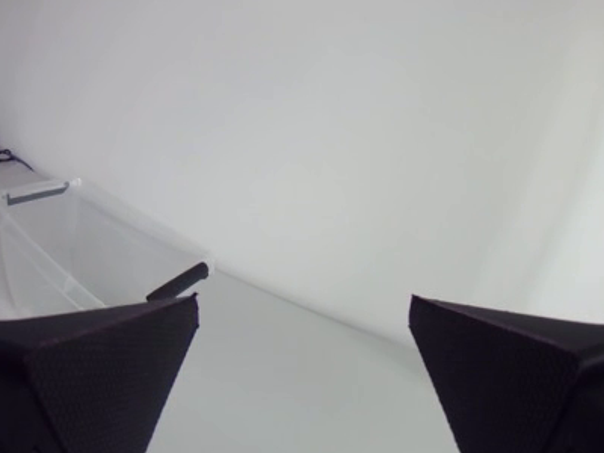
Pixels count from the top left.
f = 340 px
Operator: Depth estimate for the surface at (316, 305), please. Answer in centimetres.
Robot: The surface at (316, 305) lies at roughly 72.6 centimetres from the camera.
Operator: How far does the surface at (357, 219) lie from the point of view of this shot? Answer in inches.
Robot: The range from the camera to the surface at (357, 219) is 25.9 inches.
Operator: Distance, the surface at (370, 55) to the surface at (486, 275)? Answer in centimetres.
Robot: The estimated distance from the surface at (486, 275) to the surface at (370, 55) is 50.0 centimetres.
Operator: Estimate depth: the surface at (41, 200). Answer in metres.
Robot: Measured from the camera, the surface at (41, 200) is 0.394 metres away.
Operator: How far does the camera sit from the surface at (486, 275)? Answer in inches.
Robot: The range from the camera to the surface at (486, 275) is 25.3 inches.
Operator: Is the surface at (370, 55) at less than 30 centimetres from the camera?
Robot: No.
